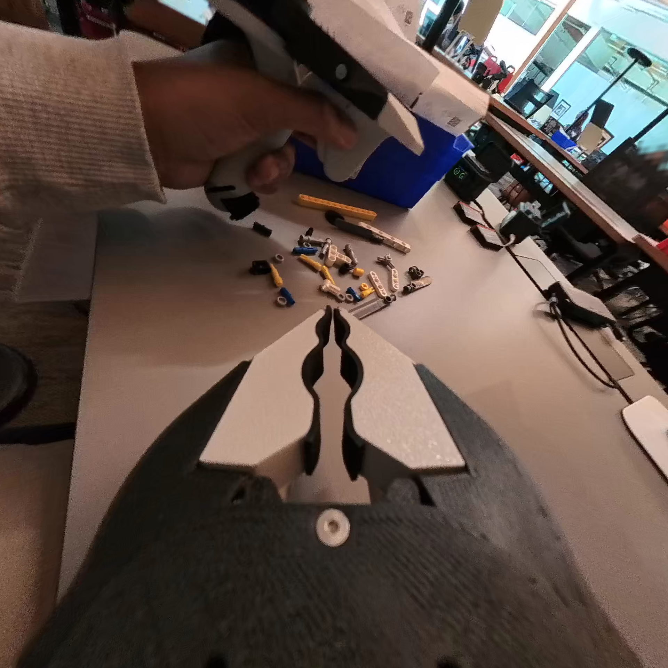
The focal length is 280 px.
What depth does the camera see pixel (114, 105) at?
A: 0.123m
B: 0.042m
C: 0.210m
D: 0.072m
A
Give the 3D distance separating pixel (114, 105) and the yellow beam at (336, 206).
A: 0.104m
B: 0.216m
B
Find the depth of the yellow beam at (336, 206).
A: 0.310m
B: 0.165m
A
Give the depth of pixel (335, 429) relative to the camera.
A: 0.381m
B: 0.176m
B
